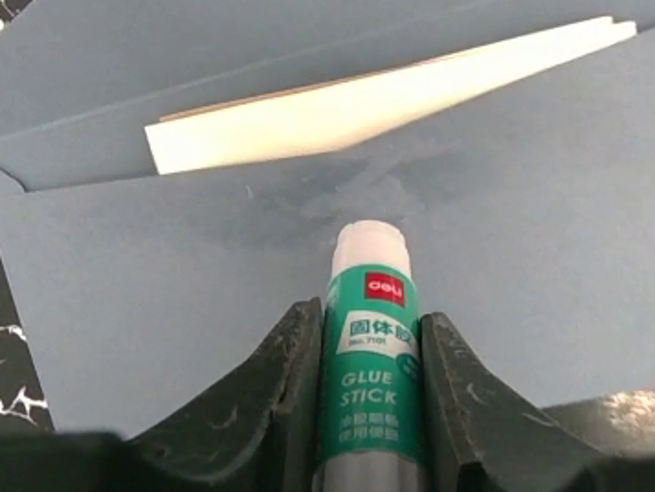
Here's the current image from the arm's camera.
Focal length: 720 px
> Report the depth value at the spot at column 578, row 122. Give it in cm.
17.8 centimetres.
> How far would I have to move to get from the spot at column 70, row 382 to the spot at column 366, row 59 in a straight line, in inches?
5.2 inches.
